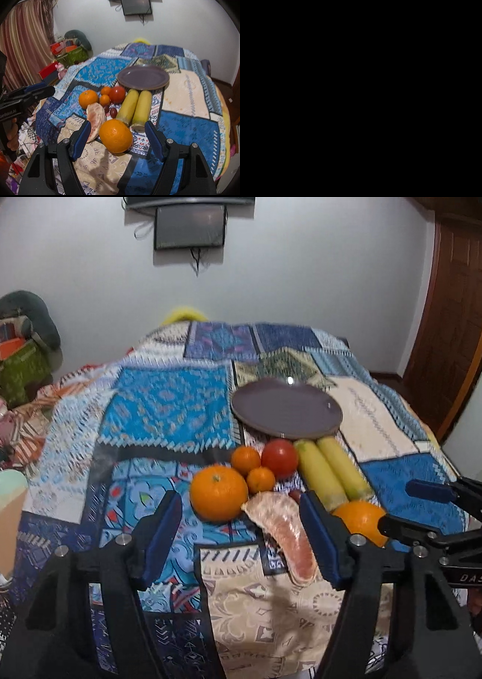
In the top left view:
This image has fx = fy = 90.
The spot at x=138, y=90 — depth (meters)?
Estimated at 0.274 m.

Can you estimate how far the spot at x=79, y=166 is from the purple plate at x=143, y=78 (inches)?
approx 13.2 in

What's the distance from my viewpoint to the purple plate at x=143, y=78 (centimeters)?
Roughly 33.1 cm.

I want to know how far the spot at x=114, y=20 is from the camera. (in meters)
The depth is 1.026 m.

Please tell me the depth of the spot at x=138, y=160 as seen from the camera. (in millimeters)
The depth is 143 mm.

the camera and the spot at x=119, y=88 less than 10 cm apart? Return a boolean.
false

